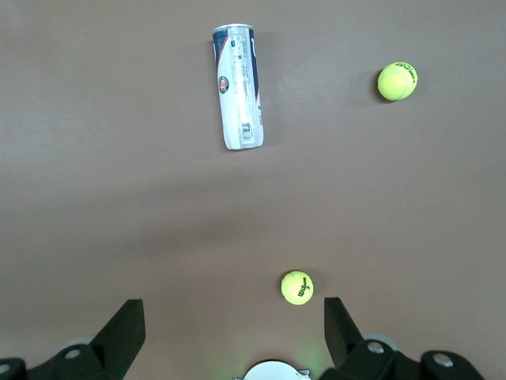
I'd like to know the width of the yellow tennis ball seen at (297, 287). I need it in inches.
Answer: 2.6 inches
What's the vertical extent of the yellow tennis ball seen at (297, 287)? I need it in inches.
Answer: 2.4 inches
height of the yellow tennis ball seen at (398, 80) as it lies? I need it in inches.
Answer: 2.3 inches
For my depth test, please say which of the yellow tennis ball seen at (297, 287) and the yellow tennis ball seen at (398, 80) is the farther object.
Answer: the yellow tennis ball seen at (297, 287)
